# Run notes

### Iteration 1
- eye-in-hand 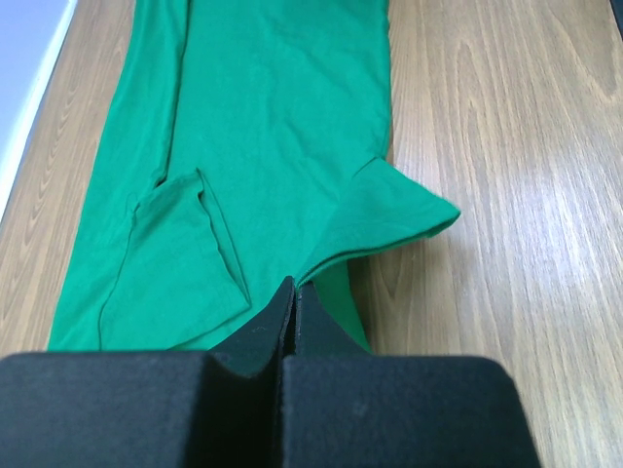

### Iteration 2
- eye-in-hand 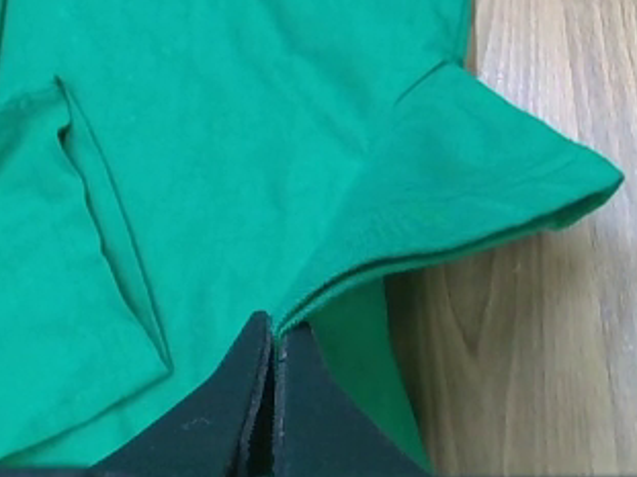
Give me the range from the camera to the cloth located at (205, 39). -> 374 mm
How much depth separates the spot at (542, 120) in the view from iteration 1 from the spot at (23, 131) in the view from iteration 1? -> 274 mm
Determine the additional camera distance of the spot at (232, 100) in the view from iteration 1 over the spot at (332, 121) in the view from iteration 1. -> 55 mm
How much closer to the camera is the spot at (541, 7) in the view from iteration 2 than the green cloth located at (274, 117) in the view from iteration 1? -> 65 mm
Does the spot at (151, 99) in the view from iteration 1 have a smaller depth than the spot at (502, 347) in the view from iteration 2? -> No
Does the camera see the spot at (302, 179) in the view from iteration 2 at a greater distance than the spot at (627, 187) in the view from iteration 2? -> Yes
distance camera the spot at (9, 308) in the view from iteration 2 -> 359 mm
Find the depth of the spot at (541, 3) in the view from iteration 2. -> 325 mm
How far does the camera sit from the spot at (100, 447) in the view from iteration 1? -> 29 mm
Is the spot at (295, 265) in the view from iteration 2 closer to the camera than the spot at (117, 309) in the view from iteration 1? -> Yes
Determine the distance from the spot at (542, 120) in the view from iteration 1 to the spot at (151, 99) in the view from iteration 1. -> 426 mm
